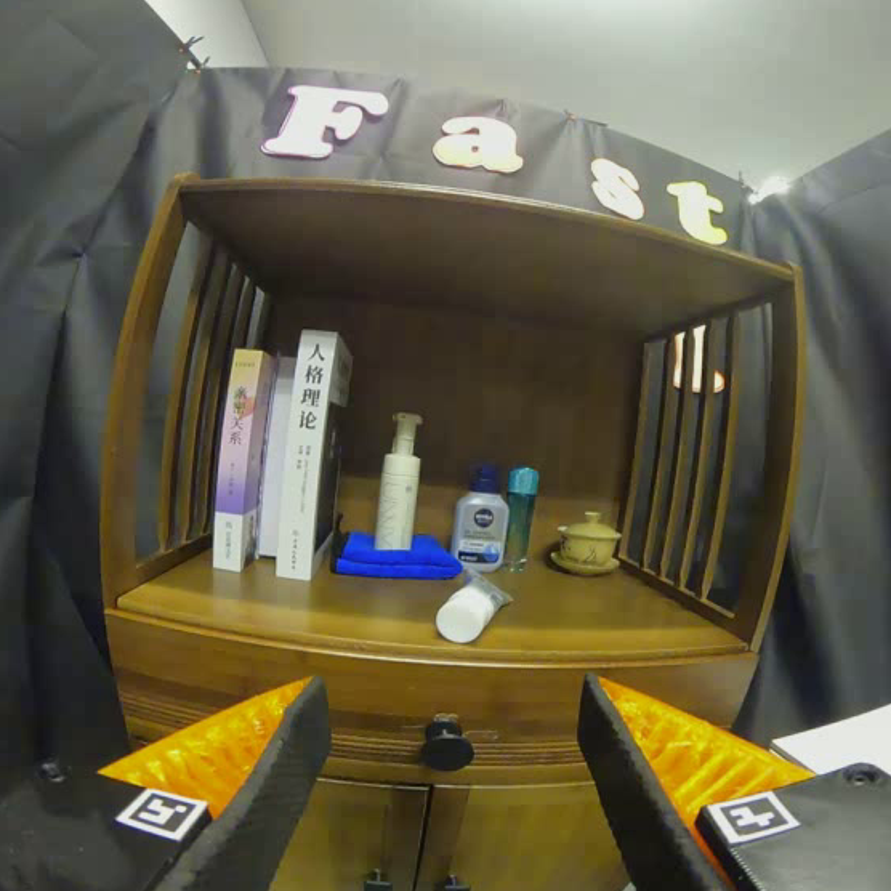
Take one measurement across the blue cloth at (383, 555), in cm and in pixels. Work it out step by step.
Physical size ~ 12.0 cm
Edge pixels: (340, 555), (454, 557)
Apparent size = sqrt((454 - 340)**2 + (557 - 555)**2) = 114 px
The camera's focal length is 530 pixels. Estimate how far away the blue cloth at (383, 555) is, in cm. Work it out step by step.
Distance = focal length * physical size / apparent size = 530 * 12.0 / 114 = 55.8 cm
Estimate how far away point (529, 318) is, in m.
0.690
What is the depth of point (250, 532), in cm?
49.1
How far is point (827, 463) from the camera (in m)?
1.010
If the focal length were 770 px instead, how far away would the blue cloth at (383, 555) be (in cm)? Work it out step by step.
Distance = focal length * physical size / apparent size = 770 * 12.0 / 114 = 81.1 cm
